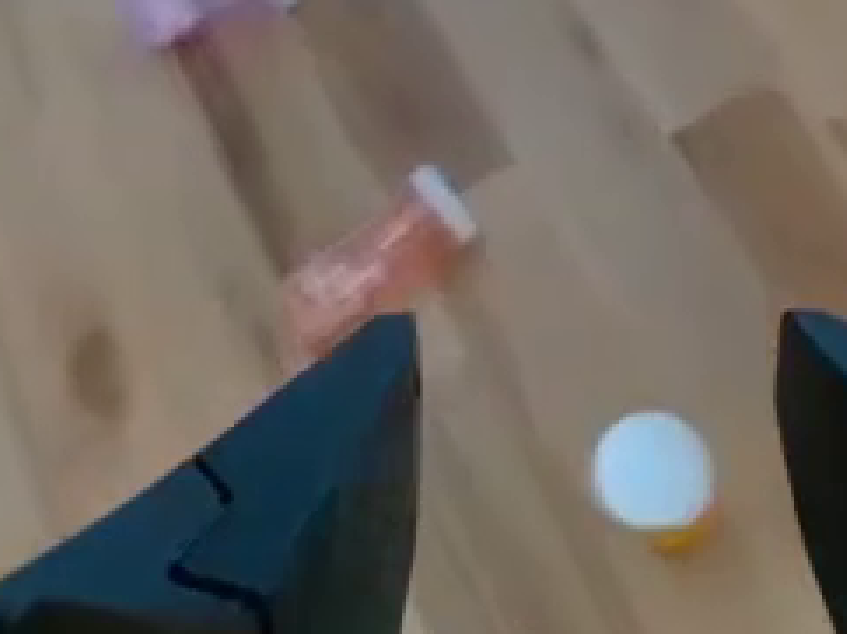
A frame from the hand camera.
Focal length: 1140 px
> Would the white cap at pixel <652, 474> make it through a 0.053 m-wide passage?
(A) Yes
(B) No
(A) Yes
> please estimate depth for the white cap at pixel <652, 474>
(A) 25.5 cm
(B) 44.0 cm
(A) 25.5 cm
